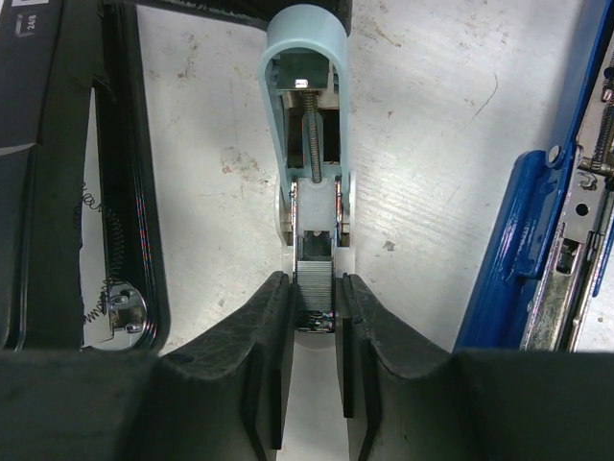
Operator: How far off is the open blue stapler at (582, 192) from whoever took this picture?
A) 195 mm
B) 455 mm
C) 128 mm
D) 298 mm
Robot: C) 128 mm
Operator: Say how far the open black stapler at (15, 192) is from the silver staple strip at (313, 273).
A) 52 mm
B) 153 mm
C) 89 mm
D) 31 mm
Robot: C) 89 mm
Operator: Please verify whether the lens is less than 170 mm from the open black stapler at (15, 192).
A) No
B) Yes
Robot: B) Yes
Operator: I'm trying to figure out if the small light-blue stapler at (305, 58) or the silver staple strip at (313, 273) is closer to the camera. Which?
A) the silver staple strip
B) the small light-blue stapler
Robot: B) the small light-blue stapler
